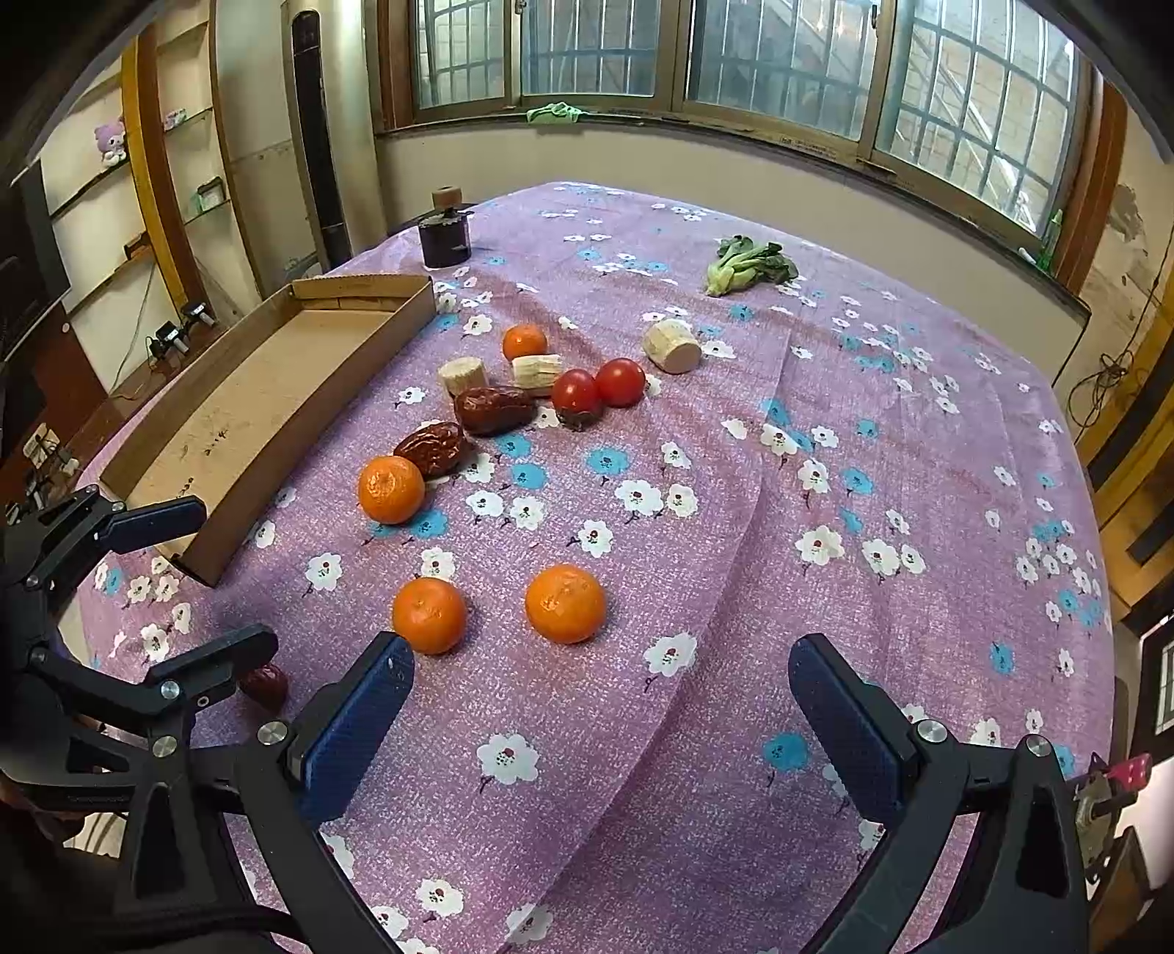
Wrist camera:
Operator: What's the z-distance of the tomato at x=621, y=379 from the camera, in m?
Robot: 0.27 metres
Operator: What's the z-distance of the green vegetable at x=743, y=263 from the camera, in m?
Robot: 0.41 metres
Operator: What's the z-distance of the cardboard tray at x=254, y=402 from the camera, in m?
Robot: 0.29 metres
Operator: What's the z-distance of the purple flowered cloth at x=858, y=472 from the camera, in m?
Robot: 0.26 metres
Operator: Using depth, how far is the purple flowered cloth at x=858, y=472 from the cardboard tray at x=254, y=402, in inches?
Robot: 18 inches
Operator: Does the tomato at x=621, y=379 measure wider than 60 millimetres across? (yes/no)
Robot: no
